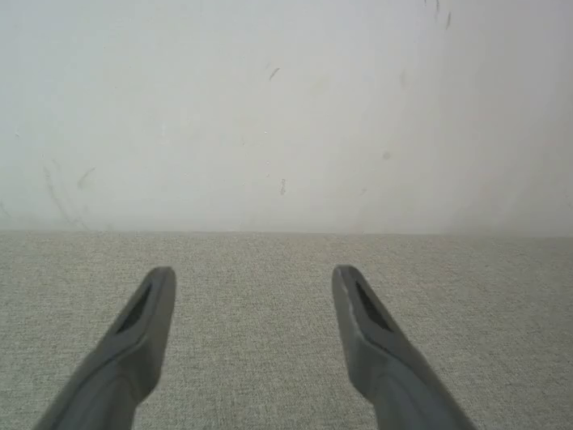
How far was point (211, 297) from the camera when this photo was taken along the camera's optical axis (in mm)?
261

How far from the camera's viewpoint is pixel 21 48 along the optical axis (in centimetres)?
36.6

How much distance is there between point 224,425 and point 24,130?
1.258 ft

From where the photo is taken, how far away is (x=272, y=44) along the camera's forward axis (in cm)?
40.9

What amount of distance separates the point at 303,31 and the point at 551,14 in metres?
0.288

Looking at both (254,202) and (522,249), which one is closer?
(522,249)

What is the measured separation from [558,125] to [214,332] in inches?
20.90

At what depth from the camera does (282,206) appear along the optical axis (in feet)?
1.673

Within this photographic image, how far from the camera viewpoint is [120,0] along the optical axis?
1.187 feet

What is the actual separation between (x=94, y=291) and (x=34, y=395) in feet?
0.273

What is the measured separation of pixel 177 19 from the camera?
379 millimetres

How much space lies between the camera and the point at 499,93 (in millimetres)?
489

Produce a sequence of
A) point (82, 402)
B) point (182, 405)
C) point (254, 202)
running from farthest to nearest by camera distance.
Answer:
point (254, 202)
point (182, 405)
point (82, 402)

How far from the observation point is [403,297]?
0.280 meters

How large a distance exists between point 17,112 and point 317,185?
0.341 meters

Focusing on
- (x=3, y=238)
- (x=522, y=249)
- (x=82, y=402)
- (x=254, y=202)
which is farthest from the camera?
(x=254, y=202)

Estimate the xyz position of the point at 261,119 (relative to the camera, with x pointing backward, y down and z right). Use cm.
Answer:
(-44.7, -10.7, -2.9)

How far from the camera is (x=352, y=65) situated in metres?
0.437

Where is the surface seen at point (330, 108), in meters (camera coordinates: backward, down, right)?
(-0.456, -0.121, 0.050)

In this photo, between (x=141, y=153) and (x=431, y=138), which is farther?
(x=431, y=138)

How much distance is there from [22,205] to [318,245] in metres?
0.353

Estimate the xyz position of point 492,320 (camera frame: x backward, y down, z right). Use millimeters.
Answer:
(-266, 70, 136)

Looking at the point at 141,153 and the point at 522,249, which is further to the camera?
the point at 141,153
